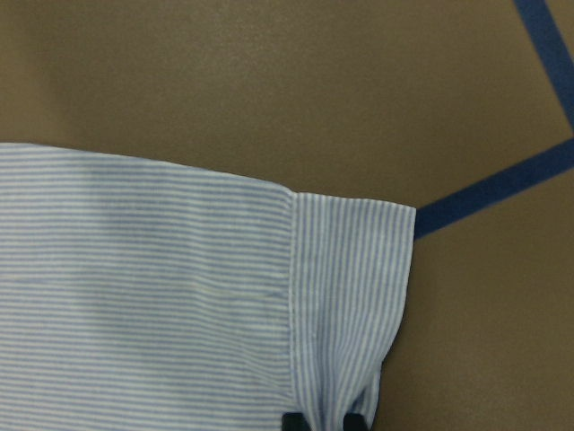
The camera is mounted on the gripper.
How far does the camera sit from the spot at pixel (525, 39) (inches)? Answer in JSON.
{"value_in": 6.0}
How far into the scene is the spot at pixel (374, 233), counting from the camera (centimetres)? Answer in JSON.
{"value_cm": 15.8}
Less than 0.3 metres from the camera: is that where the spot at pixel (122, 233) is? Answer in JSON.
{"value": true}
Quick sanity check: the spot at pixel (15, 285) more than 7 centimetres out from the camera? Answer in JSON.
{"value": true}
